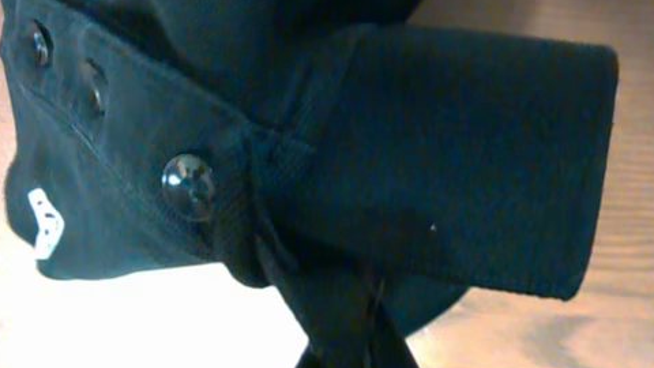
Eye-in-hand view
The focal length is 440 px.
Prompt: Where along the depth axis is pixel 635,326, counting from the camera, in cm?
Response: Pixel 635,326 sits about 25.8 centimeters away.

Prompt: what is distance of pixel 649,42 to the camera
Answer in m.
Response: It's about 0.210 meters away.

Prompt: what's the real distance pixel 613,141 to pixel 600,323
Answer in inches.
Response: I'd say 4.4 inches.

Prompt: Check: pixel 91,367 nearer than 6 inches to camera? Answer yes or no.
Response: no

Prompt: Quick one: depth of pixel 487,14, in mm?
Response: I'd say 208 millimeters.

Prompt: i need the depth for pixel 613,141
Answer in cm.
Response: About 22.5 centimeters.

